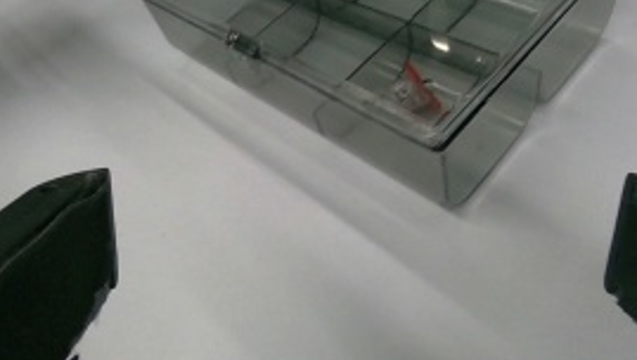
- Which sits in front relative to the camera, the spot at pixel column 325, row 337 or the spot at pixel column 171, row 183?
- The spot at pixel column 325, row 337.
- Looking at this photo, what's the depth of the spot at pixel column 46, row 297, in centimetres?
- About 6.7 centimetres.
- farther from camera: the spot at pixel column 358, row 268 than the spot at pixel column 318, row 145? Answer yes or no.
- No.
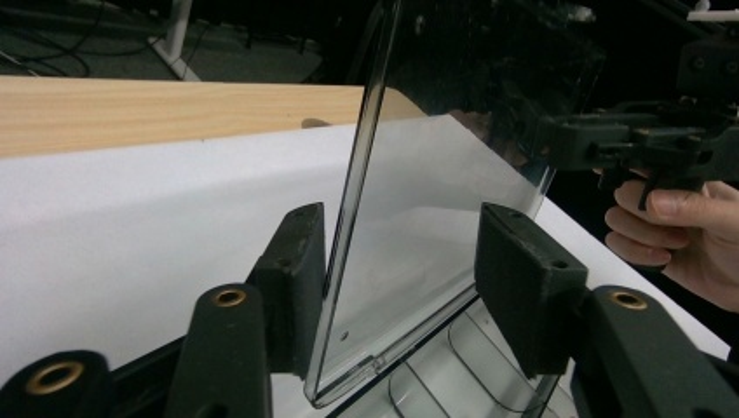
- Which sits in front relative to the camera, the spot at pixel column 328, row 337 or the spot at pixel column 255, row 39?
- The spot at pixel column 328, row 337.
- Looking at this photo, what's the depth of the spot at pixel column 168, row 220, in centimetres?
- About 18.9 centimetres.
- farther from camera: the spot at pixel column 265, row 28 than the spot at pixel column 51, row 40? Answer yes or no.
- Yes.
